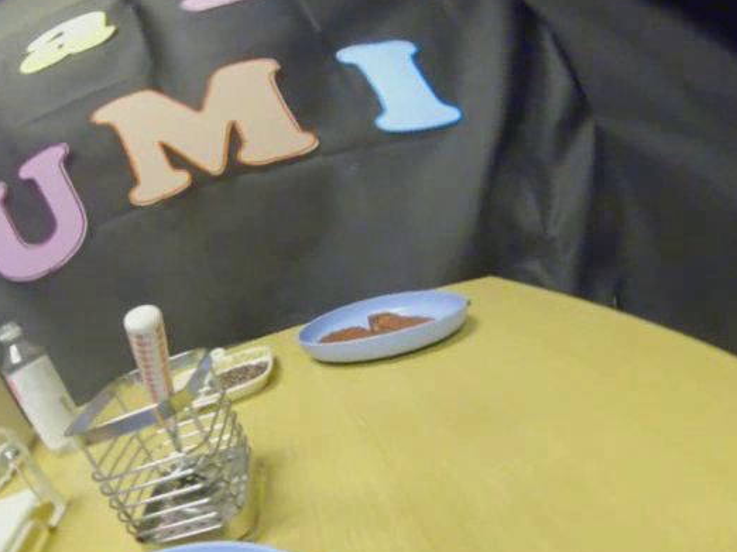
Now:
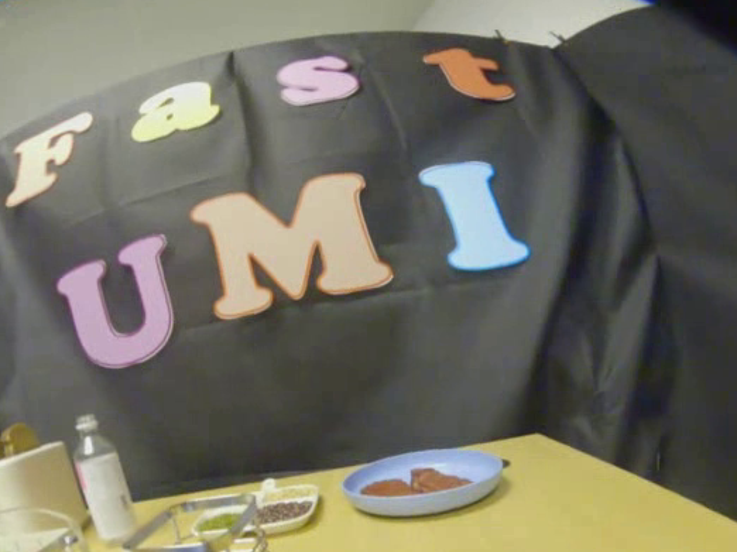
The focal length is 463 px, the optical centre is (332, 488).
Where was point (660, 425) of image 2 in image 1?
[614, 271]
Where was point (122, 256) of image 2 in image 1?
[22, 172]
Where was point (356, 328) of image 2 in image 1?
[285, 194]
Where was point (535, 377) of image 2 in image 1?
[482, 224]
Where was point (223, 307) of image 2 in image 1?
[139, 194]
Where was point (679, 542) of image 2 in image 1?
[675, 372]
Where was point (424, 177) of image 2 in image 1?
[342, 56]
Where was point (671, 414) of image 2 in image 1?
[624, 259]
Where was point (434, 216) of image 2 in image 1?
[356, 88]
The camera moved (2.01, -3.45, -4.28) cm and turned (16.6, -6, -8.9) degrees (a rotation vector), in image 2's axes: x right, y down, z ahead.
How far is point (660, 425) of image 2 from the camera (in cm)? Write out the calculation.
Same point in image 1: (614, 271)
Lens distortion: too large to triangulate
Depth by eye ~ 79.4 cm
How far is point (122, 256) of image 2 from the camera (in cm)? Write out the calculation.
Same point in image 1: (22, 172)
Lens distortion: too large to triangulate
Depth by eye ~ 83.4 cm
